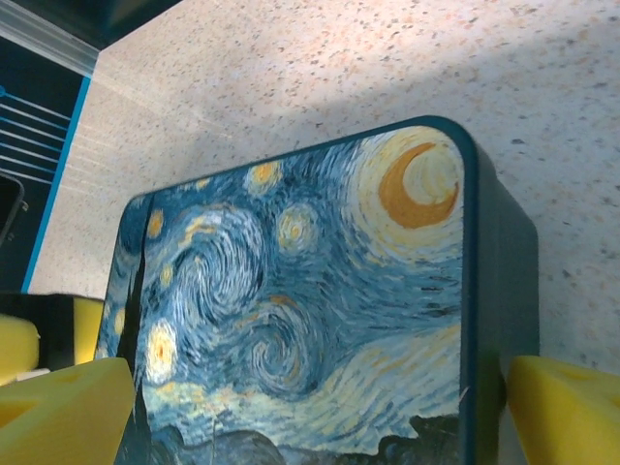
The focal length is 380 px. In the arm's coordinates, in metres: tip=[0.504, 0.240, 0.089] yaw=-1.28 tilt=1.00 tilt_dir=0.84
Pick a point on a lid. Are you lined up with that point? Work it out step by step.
Lid: at (310, 291)
Where the gripper would land if it went straight down: (317, 377)
Gap right in the picture ≈ -0.001 m
Gap up in the picture ≈ 0.021 m
Picture right, in the arm's axes = (cos(yaw), sin(yaw)) = (cos(-1.28), sin(-1.28)) = (0.287, -0.958)
Picture up, in the arm's axes = (-sin(yaw), cos(yaw)) = (0.958, 0.287)
Move = gap right * picture right + gap up * picture up = -0.001 * (0.287, -0.958) + 0.021 * (0.958, 0.287) = (0.020, 0.007) m
Goal = tip + move = (0.504, 0.240) + (0.020, 0.007) = (0.524, 0.247) m
Length of the move = sqrt(0.020^2 + 0.007^2) = 0.021 m
Lined up (within 0.02 m)? 0.021 >= 0.02, so no
